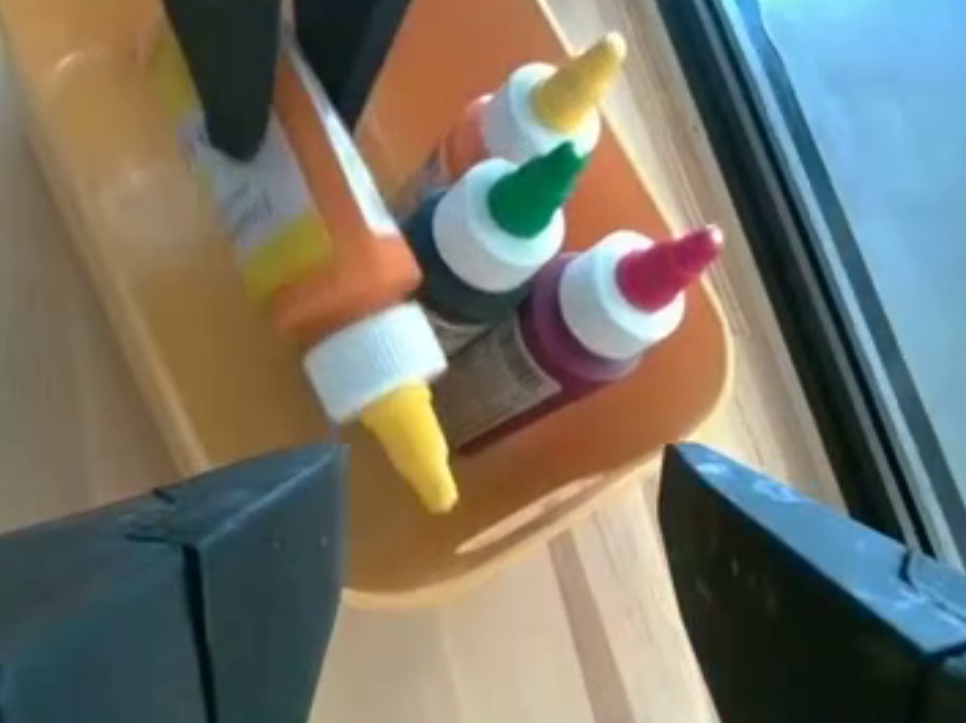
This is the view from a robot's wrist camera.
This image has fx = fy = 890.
How far left or right should I steer the arm to line up with the white cap at (614, 327)? Use a full sentence.
The horizontal offset in the image from the tool tip to the white cap at (614, 327) is 0.031 metres to the right.

how far is the orange bottle at (321, 253) away from the gripper tips
Use a full sentence.
The Euclidean distance from the gripper fingertips to the orange bottle at (321, 253) is 0.081 metres.

How far must you still advance to be level with the white cap at (614, 327)? Use a full sentence.
For the fingertips to be even with the white cap at (614, 327), the arm must advance 0.095 metres.

